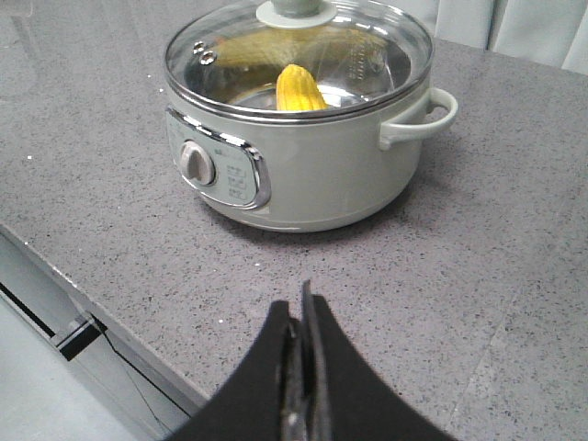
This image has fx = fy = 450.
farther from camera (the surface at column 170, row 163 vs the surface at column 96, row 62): the surface at column 96, row 62
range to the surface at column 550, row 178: 47.6 cm
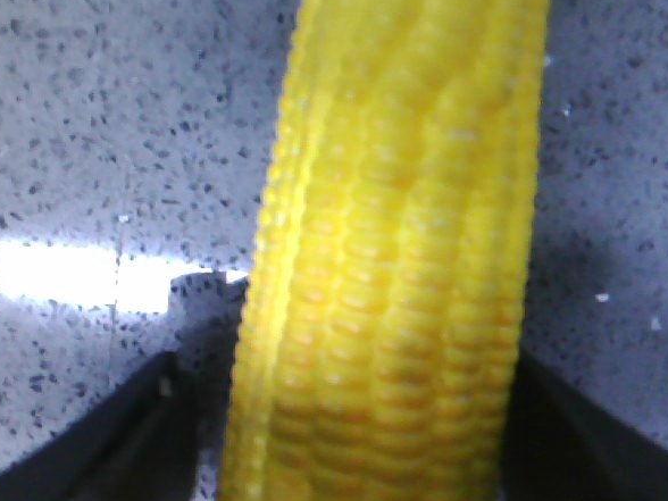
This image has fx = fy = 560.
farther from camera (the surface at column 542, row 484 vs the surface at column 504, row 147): the surface at column 504, row 147
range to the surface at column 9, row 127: 12.3 cm
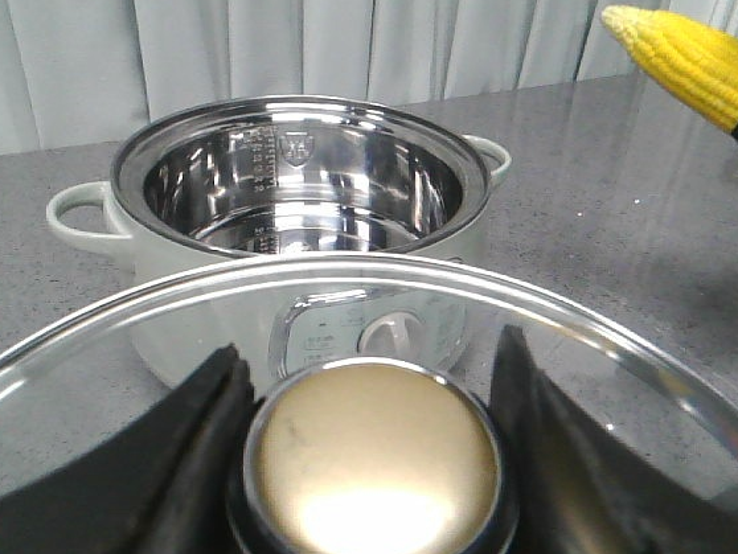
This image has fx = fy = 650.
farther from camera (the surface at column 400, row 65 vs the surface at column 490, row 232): the surface at column 400, row 65
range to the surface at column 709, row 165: 78.4 cm
